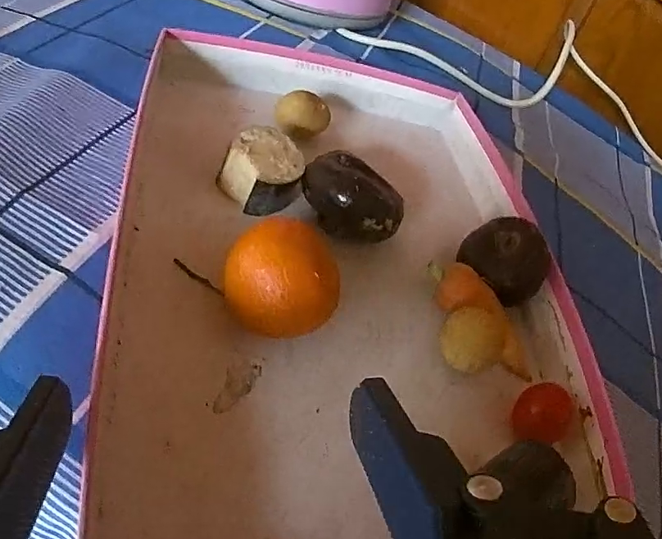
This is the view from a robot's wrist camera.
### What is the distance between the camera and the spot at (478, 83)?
Approximately 40.8 cm

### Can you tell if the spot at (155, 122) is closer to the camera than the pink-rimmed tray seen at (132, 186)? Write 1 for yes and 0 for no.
0

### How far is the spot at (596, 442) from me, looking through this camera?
Approximately 17.7 cm

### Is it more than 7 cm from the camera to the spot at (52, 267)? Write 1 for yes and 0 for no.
1

